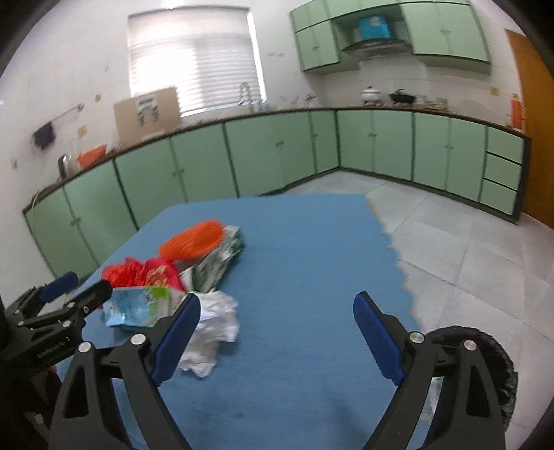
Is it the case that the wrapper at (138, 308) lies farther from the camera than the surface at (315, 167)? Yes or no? No
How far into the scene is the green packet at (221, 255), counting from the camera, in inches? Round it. Its depth is about 11 inches.
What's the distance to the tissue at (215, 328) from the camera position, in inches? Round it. Looks like 6 inches.
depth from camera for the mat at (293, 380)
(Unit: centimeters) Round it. Its depth is about 14 centimeters.
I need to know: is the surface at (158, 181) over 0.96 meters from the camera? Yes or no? Yes
